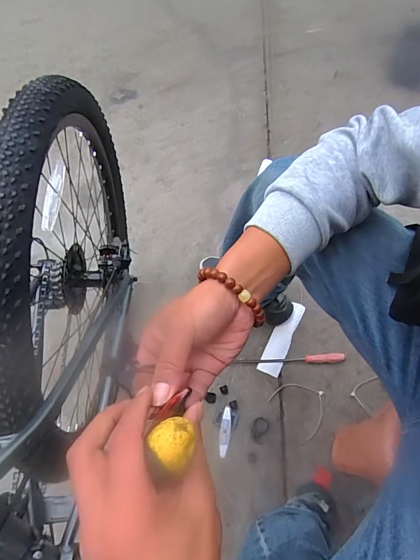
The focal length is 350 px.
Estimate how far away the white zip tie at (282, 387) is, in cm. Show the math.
Edge pixels: (277, 388), (314, 436)
Real size ≈ 15.0 cm
Size in the image = √((314 - 277)² + (436 - 388)²) = 61 px
Depth = focal length × real size / size in the image = 350 × 15.0 / 61 = 86.1 cm
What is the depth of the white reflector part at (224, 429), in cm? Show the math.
Edge pixels: (227, 405), (222, 458)
Real size ≈ 12.4 cm
Size in the image = √((227 - 222)² + (458 - 405)²) = 53 px
Depth = focal length × real size / size in the image = 350 × 12.4 / 53 = 81.9 cm
